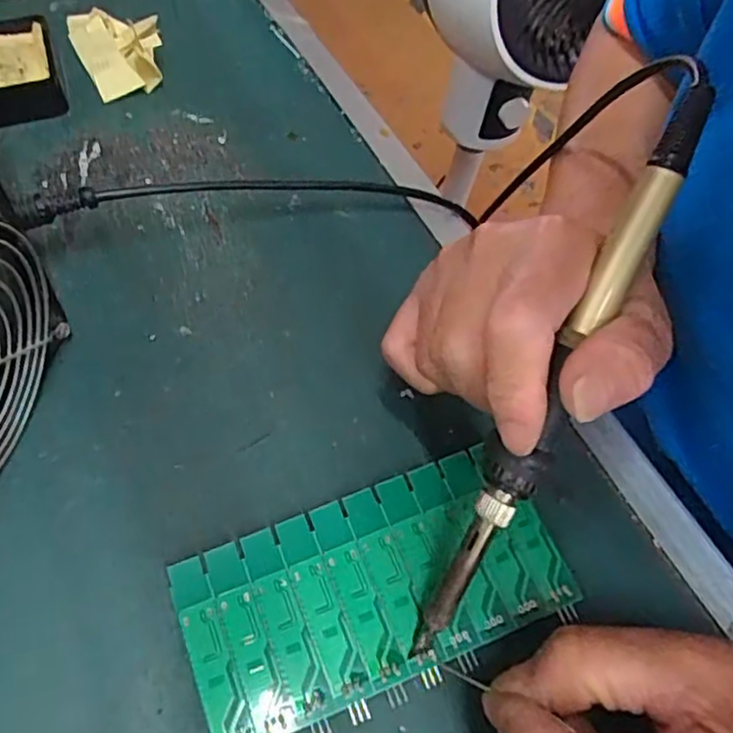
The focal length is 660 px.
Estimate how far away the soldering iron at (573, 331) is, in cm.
22.2
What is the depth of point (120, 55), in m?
0.410
